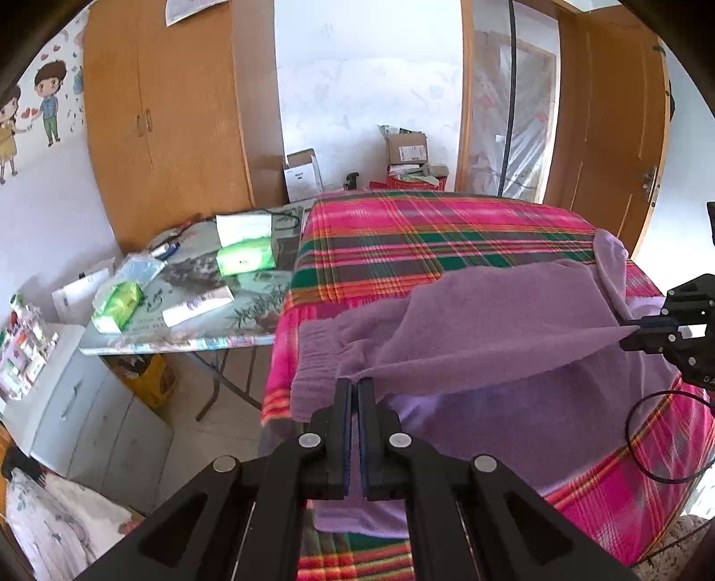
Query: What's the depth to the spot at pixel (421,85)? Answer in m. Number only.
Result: 1.011
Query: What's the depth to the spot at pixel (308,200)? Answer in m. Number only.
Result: 1.299
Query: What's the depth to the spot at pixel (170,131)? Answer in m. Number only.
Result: 0.676
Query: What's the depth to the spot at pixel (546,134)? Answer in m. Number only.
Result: 1.283
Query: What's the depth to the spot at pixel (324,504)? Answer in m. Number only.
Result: 0.135
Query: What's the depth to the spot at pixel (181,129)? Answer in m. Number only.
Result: 0.681
